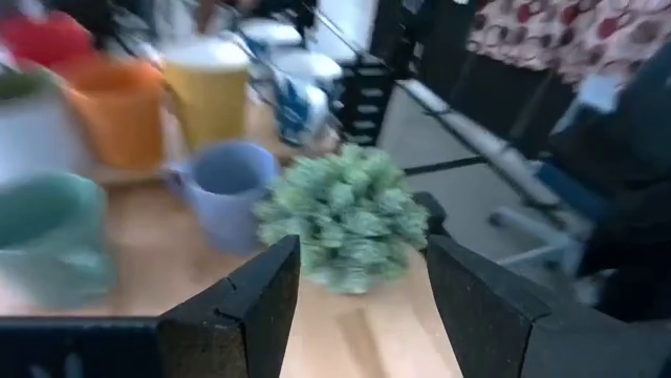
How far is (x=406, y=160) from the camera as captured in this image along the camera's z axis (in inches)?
83.52

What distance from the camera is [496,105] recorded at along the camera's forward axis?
2327 mm

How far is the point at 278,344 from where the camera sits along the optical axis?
0.081 meters

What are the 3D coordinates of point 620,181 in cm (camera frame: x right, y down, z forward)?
(96.7, -3.7, 114.7)

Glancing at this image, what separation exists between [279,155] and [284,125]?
4.3 centimetres

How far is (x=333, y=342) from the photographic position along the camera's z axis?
0.320 metres

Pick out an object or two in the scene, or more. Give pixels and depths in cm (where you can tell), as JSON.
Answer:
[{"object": "blue-grey mug", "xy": [232, 189]}, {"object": "spiky green plant", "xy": [346, 214], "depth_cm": 28.0}]

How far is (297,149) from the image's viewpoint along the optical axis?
463mm

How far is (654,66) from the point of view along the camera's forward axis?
1.035 meters

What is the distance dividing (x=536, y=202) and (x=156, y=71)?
6.981 ft

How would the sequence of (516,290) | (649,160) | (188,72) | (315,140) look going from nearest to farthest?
(516,290) < (188,72) < (315,140) < (649,160)

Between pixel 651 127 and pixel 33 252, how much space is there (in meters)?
1.472

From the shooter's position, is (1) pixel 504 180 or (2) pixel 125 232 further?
(1) pixel 504 180

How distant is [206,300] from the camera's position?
0.065 meters

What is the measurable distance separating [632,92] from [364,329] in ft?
4.205

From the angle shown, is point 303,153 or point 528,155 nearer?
point 303,153

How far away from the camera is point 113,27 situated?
50.3 cm

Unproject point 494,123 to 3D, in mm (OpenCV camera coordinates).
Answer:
(1109, -485, 2390)
